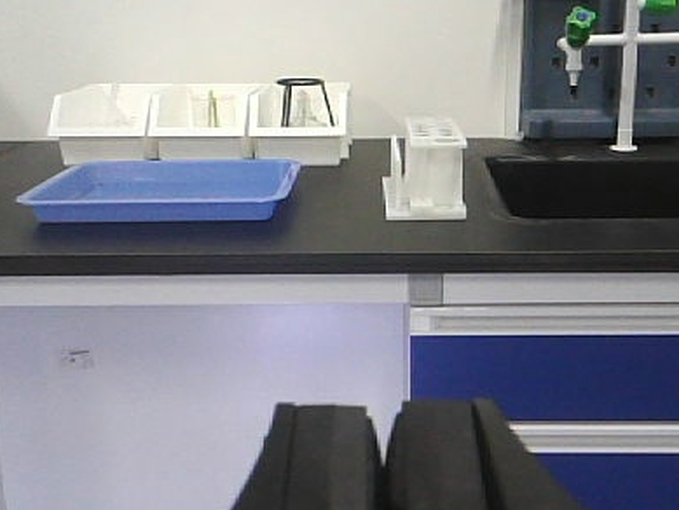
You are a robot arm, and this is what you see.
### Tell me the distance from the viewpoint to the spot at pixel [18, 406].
1.4 meters

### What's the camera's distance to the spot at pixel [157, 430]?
1.4 meters

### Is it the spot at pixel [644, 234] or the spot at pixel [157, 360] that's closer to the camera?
The spot at pixel [644, 234]

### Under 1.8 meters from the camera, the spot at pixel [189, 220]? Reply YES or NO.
YES

